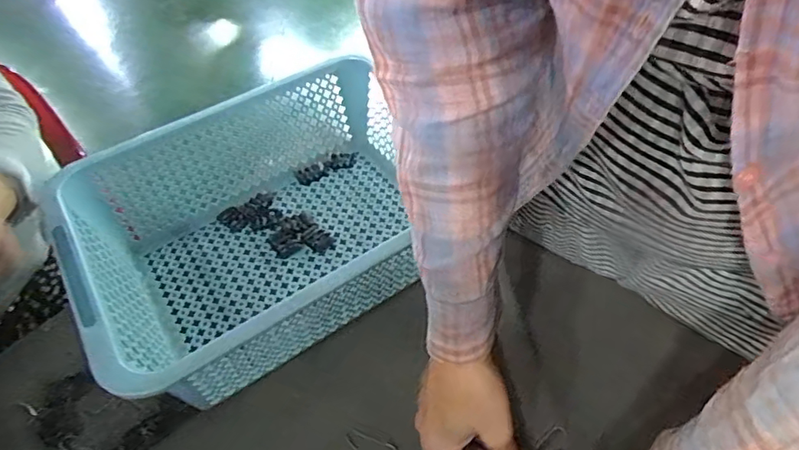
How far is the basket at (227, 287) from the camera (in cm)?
55.0
